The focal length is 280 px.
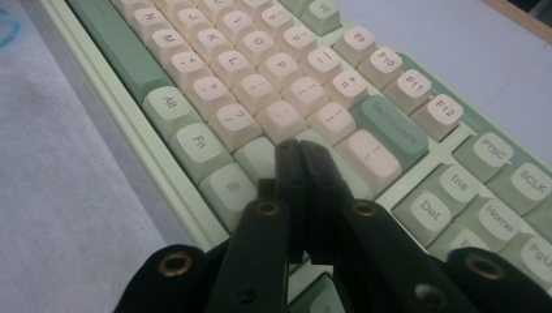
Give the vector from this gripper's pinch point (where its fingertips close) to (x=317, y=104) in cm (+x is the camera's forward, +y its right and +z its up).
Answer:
(2.0, 1.1, 3.0)

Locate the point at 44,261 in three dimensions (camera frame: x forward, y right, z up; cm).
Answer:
(10.7, -8.8, -4.0)

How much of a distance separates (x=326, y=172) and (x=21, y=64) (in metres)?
0.173

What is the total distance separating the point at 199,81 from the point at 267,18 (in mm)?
57

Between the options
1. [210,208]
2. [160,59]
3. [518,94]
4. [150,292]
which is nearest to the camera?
[150,292]

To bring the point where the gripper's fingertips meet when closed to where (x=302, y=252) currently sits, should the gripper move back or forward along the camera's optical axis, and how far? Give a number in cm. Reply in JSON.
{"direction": "back", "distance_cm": 3.4}

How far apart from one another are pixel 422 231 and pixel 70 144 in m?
0.159

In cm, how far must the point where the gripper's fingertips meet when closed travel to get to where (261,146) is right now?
1.8

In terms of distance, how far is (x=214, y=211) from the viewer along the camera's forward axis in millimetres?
107

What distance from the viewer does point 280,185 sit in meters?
0.078

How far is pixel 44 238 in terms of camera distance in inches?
4.36

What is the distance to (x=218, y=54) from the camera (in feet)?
0.458

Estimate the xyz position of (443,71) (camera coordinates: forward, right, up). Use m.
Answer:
(0.215, 0.129, 0.065)

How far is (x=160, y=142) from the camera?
0.117 m

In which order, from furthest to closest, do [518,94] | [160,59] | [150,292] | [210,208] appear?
[518,94]
[160,59]
[210,208]
[150,292]

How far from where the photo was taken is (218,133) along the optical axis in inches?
4.69

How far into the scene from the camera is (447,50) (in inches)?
9.07

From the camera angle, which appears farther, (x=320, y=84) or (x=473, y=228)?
(x=320, y=84)

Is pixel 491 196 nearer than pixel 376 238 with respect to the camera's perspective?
No

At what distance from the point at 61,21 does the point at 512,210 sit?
23.5cm

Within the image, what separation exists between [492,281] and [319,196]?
39 millimetres

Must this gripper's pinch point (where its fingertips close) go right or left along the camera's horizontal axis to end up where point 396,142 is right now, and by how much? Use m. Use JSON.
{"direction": "right", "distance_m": 0.044}

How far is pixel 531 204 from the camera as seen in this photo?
117 millimetres

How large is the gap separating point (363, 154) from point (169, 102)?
85 mm

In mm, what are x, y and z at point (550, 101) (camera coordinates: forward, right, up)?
(220, 215, 43)

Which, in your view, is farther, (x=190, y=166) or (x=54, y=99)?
(x=54, y=99)

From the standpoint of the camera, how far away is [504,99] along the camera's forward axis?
8.30 inches
